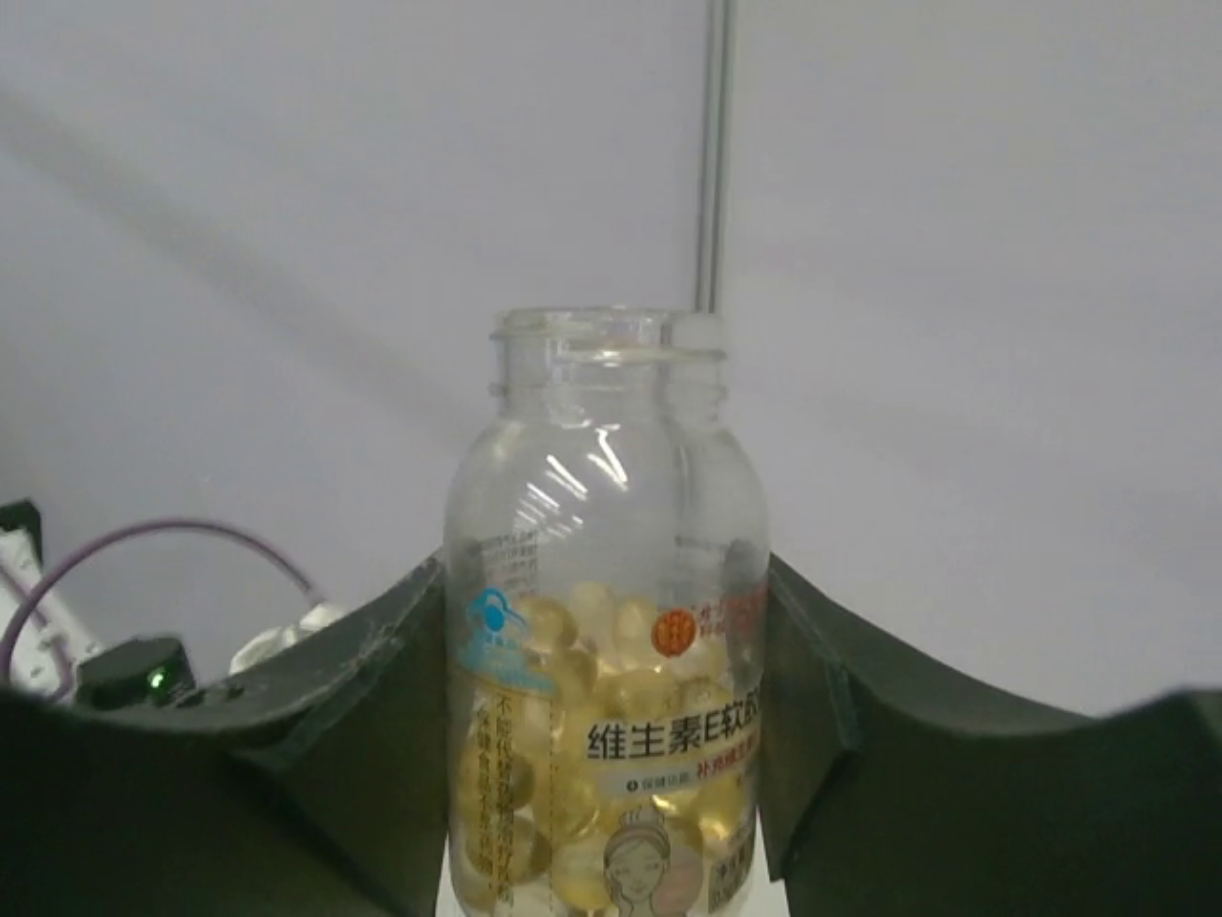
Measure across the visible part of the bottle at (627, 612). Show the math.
Physical size ≈ 4.5 cm
Endpoints: (447, 612), (762, 612)
Apparent size = 762 - 447 = 315 px
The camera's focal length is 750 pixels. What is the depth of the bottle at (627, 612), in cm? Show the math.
Depth = focal length × physical size / apparent size = 750 × 4.5 / 315 = 10.7 cm
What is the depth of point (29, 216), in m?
0.954
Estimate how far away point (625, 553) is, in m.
0.099
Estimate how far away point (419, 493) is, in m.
0.968
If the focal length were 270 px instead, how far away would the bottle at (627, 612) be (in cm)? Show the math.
Depth = focal length × physical size / apparent size = 270 × 4.5 / 315 = 3.9 cm
